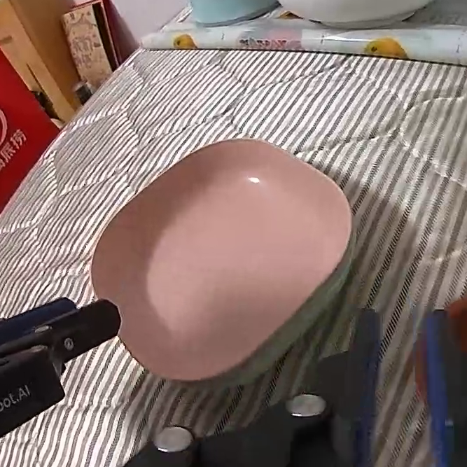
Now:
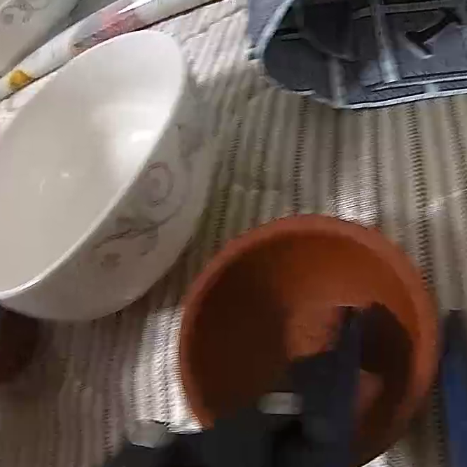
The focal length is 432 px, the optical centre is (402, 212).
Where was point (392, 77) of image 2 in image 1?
out of view
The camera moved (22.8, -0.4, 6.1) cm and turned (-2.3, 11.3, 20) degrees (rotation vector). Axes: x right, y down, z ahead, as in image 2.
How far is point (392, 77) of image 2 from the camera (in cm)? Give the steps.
In image 1: out of view, so can't triangulate
Estimated depth ≈ 17.4 cm
